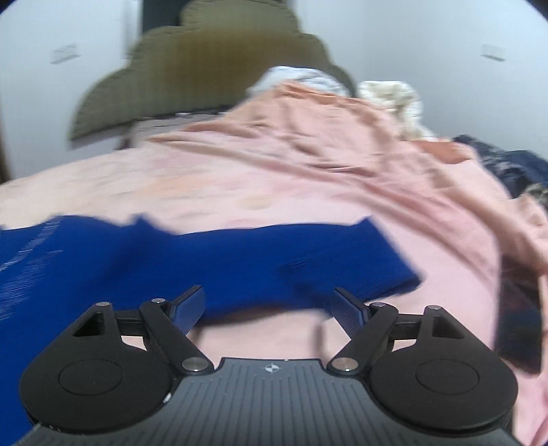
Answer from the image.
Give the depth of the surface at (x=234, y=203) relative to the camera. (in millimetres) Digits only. 335
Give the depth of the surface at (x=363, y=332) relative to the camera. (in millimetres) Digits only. 73
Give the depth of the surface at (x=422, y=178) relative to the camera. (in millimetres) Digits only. 350
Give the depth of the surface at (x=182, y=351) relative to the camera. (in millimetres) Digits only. 62
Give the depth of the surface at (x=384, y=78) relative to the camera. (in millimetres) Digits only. 1706
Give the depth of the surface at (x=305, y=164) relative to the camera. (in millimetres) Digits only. 407
